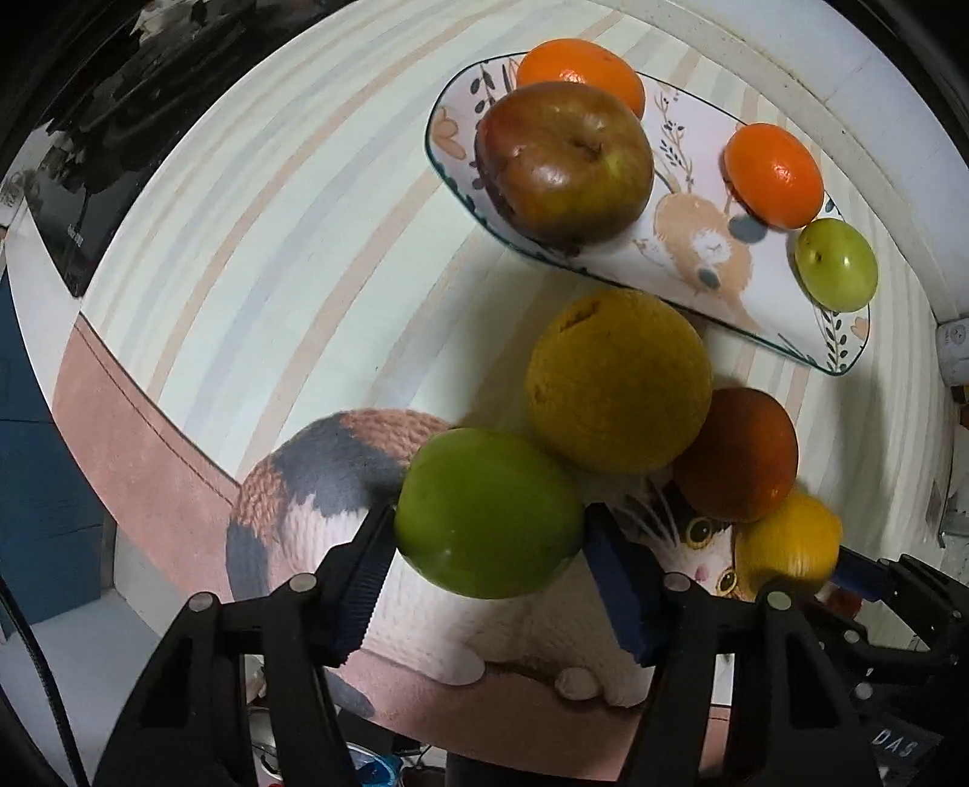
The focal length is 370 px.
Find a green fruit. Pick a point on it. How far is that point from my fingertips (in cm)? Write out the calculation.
Where the fingertips would meet: at (486, 508), depth ≈ 13.1 cm
Green fruit: at (489, 514), depth ≈ 9.4 cm
Ahead = object depth − fingertip depth = 9.4 − 13.1 = -3.7 cm
Right of the fingertips ≈ 0.1 cm
Down from the fingertips ≈ -0.8 cm
Total distance = √(ahead² + right² + down²) = √((-3.7)² + 0.1² + (-0.8)²) = 3.8 cm
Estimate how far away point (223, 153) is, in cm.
14.8
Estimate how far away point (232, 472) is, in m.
0.140
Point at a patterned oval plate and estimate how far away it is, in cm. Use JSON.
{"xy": [694, 250], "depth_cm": 14.8}
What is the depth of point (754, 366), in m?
0.154
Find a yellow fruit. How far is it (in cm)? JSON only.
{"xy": [621, 375], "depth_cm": 9.1}
